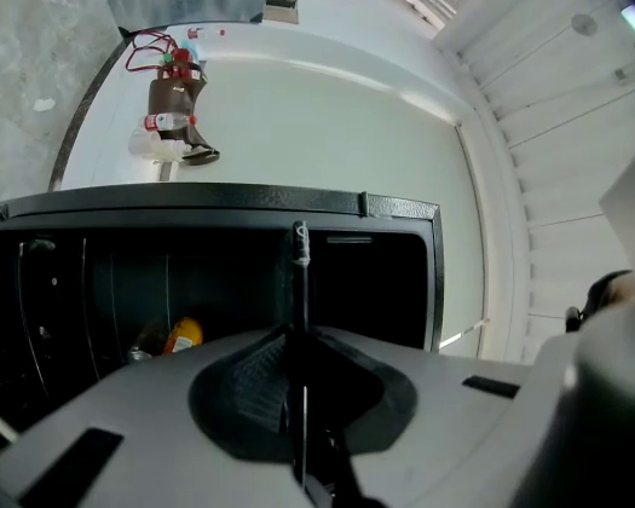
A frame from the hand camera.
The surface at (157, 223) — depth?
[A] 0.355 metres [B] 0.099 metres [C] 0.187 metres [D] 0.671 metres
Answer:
B
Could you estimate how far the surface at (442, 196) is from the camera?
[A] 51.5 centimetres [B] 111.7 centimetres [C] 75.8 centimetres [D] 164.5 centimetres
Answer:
B
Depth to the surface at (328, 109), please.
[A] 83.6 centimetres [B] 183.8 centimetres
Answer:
A
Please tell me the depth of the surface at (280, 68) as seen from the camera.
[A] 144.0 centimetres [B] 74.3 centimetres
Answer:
B
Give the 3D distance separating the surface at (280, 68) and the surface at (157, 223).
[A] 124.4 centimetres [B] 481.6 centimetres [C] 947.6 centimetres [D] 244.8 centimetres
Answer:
A
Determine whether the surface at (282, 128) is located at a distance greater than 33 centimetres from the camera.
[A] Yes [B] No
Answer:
A
